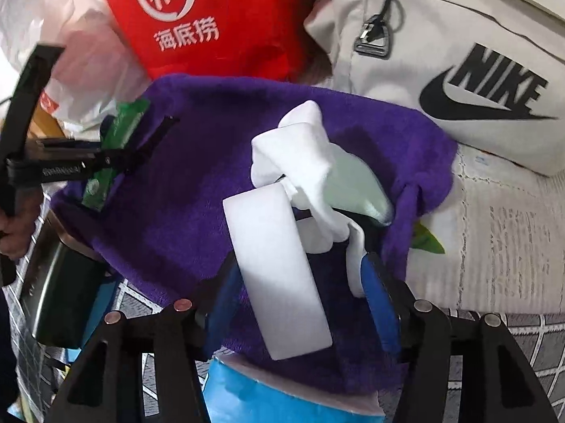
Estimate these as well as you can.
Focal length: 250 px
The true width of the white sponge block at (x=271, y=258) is 30 mm.
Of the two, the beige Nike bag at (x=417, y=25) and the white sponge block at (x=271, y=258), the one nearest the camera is the white sponge block.
